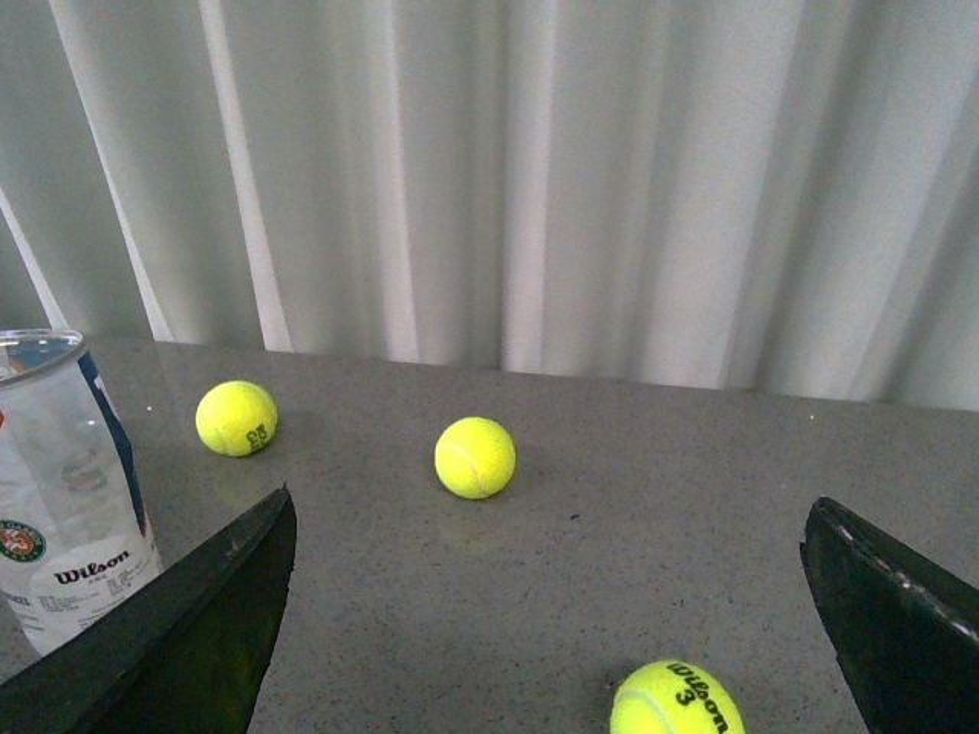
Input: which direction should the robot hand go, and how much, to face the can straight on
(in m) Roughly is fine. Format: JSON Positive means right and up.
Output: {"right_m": -0.22, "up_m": -0.16}
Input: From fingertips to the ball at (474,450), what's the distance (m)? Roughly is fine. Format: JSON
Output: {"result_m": 0.40}
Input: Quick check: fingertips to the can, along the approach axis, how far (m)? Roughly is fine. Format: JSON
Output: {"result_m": 0.14}
